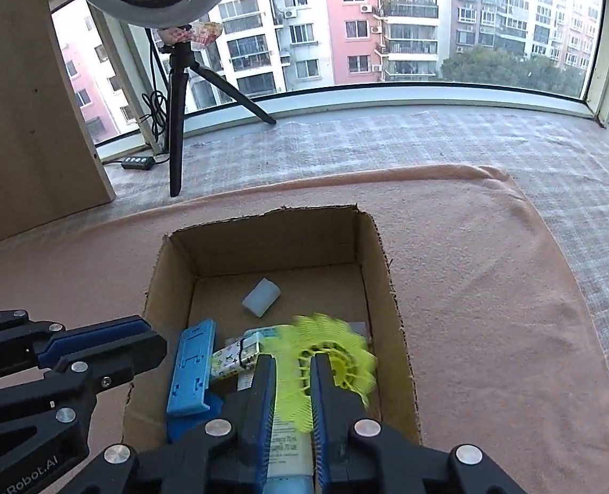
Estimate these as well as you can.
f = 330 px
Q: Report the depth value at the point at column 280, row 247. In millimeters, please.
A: 277 mm
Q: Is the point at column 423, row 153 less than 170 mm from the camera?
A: no
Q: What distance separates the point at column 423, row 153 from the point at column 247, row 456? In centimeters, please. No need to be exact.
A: 42 cm
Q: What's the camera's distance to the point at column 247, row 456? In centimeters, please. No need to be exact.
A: 6 cm
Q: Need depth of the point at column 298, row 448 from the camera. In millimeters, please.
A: 172 mm
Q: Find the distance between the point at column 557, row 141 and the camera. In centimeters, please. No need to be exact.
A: 41 cm
